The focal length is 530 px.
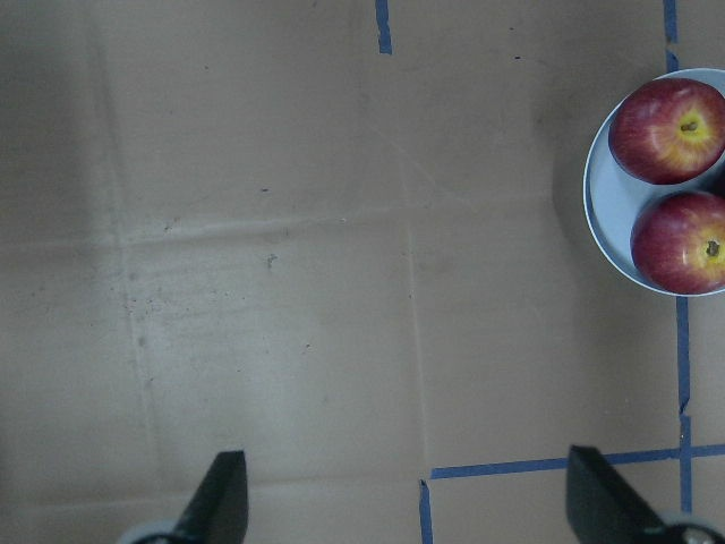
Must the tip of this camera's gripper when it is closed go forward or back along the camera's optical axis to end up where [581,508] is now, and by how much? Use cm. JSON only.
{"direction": "back", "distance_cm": 2.5}

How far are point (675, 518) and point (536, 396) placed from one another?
175 millimetres

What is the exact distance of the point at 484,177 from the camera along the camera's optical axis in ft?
1.466

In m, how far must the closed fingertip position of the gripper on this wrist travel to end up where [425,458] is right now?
0.338

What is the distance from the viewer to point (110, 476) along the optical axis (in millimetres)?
484

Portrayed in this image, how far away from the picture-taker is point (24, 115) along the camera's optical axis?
450 mm

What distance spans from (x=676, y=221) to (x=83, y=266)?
487 mm

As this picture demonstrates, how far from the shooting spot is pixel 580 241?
45.1 cm

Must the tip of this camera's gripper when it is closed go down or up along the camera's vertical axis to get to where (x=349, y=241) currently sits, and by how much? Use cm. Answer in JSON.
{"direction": "up", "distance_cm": 8.5}

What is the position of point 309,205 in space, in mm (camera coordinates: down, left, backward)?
(-59, 47, -453)

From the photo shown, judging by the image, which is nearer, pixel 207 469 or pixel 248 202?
pixel 248 202

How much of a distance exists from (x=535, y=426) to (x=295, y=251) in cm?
26.5

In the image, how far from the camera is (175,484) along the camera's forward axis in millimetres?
484

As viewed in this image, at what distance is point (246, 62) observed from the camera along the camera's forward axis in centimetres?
44.1

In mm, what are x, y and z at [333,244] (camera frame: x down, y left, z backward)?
(-26, 26, -457)

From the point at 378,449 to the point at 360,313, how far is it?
4.97 inches

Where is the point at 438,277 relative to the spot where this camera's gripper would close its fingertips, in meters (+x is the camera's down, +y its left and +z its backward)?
(-0.055, -0.053, -0.297)

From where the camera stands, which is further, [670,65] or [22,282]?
[22,282]

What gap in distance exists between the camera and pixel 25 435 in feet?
1.582

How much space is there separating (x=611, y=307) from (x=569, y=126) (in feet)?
0.525

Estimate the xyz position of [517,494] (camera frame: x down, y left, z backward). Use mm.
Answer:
(202, -140, -480)

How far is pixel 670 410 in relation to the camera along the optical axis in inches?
18.39

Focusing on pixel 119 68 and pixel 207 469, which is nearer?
pixel 119 68

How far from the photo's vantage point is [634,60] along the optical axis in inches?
17.06

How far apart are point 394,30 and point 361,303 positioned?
231mm
